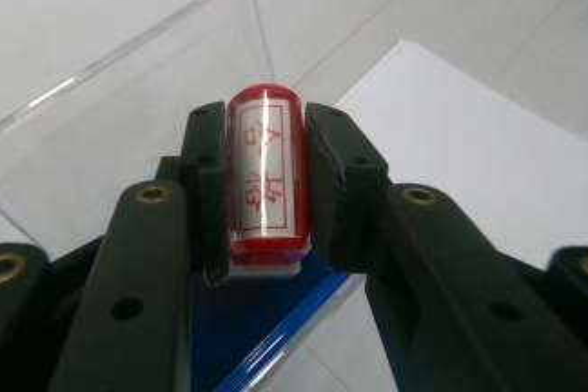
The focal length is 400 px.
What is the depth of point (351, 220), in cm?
8.7
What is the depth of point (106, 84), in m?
0.256
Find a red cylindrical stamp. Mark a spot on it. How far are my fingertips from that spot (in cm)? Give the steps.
Where the fingertips would meet: pixel (255, 157), depth ≈ 10.8 cm
Red cylindrical stamp: pixel (265, 129), depth ≈ 10.7 cm
Forward = object depth - fingertip depth = 10.7 - 10.8 = -0.1 cm
Right of the fingertips ≈ 0.3 cm
Down from the fingertips ≈ -0.8 cm
Total distance = √(forward² + right² + down²) = √((-0.1)² + 0.3² + (-0.8)²) = 0.9 cm
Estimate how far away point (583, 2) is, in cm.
28.9
